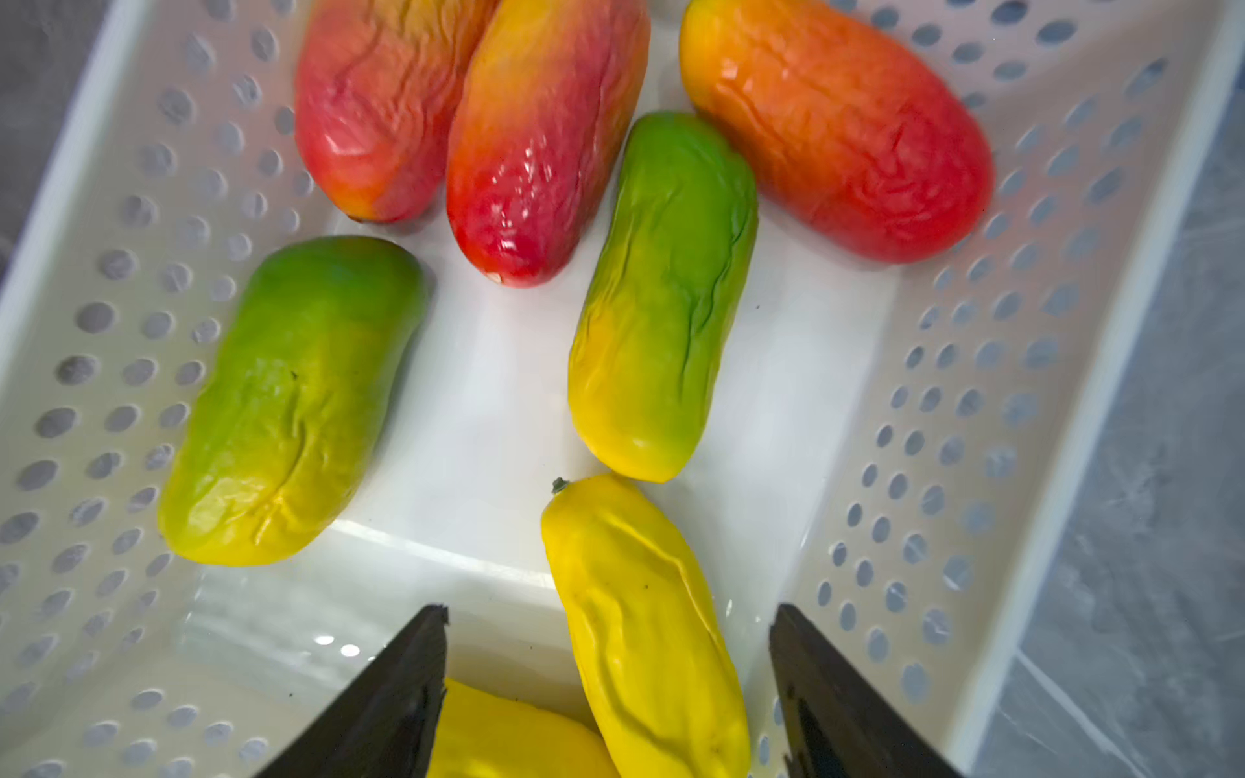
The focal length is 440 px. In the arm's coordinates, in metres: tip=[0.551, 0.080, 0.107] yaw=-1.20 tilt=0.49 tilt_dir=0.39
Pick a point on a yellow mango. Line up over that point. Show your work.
Yellow mango: pixel (646, 625)
Where the gripper would land: (615, 542)
Offset right in the image: about 0.011 m
Offset up in the image: about -0.026 m
Image right, in the arm's axes = (cos(yaw), sin(yaw)) = (cos(-1.20), sin(-1.20)) = (0.362, -0.932)
Image up, in the arm's axes = (-sin(yaw), cos(yaw)) = (0.932, 0.362)
Move = offset right * image right + offset up * image up = 0.011 * (0.362, -0.932) + (-0.026) * (0.932, 0.362) = (-0.020, -0.020) m
Goal = tip + move = (0.551, 0.080) + (-0.020, -0.020) = (0.531, 0.060) m
Distance to move = sqrt((-0.020)^2 + (-0.020)^2) = 0.028 m
Already lined up (within 0.02 m)? 0.028 >= 0.02, so no
